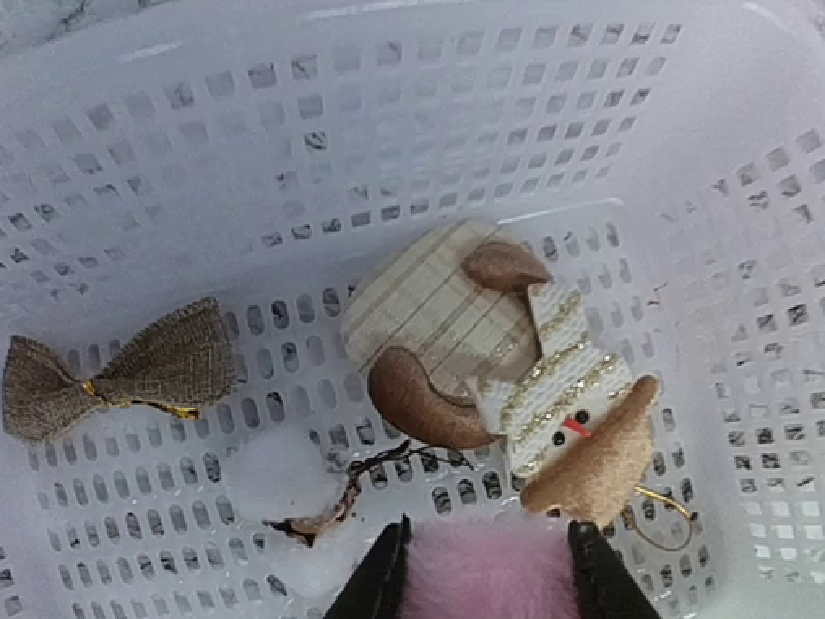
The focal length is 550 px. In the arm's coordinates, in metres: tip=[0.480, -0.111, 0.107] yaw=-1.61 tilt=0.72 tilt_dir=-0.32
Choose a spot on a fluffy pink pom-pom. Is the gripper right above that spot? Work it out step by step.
Fluffy pink pom-pom: at (484, 580)
Spot straight below the gripper: (491, 548)
Offset right in the picture ≈ -0.005 m
Offset up in the picture ≈ 0.000 m
Picture right, in the arm's axes = (cos(yaw), sin(yaw)) = (cos(-1.61), sin(-1.61)) = (-0.039, -0.999)
Picture up, in the arm's axes = (-sin(yaw), cos(yaw)) = (0.999, -0.039)
Move = offset right · picture right + offset up · picture up = -0.005 · (-0.039, -0.999) + 0.000 · (0.999, -0.039) = (0.000, 0.005) m
New position = tip + move = (0.480, -0.111) + (0.000, 0.005) = (0.480, -0.106) m
Distance to move = √(0.000² + 0.005²) = 0.005 m
Lined up (within 0.02 m)? 0.005 < 0.02, so yes
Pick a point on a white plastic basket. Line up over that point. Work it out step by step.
White plastic basket: at (242, 145)
Spot straight below the gripper: (491, 548)
Offset right in the picture ≈ -0.059 m
Offset up in the picture ≈ 0.094 m
Picture right, in the arm's axes = (cos(yaw), sin(yaw)) = (cos(-1.61), sin(-1.61)) = (-0.039, -0.999)
Picture up, in the arm's axes = (-sin(yaw), cos(yaw)) = (0.999, -0.039)
Move = offset right · picture right + offset up · picture up = -0.059 · (-0.039, -0.999) + 0.094 · (0.999, -0.039) = (0.096, 0.055) m
New position = tip + move = (0.480, -0.111) + (0.096, 0.055) = (0.576, -0.056) m
Distance to move = √(0.096² + 0.055²) = 0.111 m
Lined up before the move (within 0.02 m)? 0.111 ≥ 0.02, so no
